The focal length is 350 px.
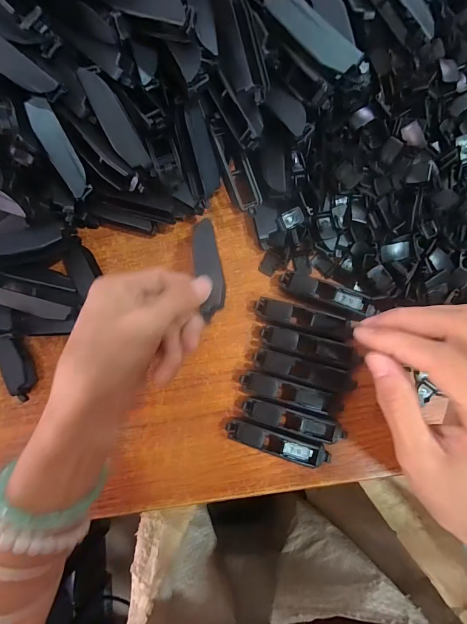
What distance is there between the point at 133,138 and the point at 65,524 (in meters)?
0.245

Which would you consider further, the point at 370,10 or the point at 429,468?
the point at 370,10

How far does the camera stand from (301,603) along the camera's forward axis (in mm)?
288

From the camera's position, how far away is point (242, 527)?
0.459m

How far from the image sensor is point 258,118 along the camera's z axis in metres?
0.235

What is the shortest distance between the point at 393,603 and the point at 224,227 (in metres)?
0.336

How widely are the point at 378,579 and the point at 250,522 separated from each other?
0.655ft

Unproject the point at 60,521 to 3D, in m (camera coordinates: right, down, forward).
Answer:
(-0.098, 0.119, 0.194)

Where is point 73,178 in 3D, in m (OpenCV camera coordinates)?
(-0.116, -0.097, 0.251)

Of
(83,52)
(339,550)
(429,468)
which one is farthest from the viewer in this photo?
(339,550)

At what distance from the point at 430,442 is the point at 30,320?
0.917 ft

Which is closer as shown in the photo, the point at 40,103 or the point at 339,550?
the point at 40,103

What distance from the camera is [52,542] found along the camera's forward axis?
19.0cm

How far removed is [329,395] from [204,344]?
102 mm

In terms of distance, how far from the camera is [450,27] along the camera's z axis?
24.2cm

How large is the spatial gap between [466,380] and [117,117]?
25.3 centimetres

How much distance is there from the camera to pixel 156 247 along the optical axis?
11.36 inches

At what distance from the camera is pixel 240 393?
26.5 centimetres

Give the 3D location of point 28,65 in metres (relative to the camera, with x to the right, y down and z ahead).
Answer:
(-0.126, -0.152, 0.214)

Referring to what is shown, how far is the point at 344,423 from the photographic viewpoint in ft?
0.826

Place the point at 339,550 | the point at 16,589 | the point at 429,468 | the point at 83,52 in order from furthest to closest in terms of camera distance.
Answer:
the point at 339,550 → the point at 83,52 → the point at 16,589 → the point at 429,468

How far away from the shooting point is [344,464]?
0.251 m

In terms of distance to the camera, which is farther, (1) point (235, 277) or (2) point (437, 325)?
(1) point (235, 277)
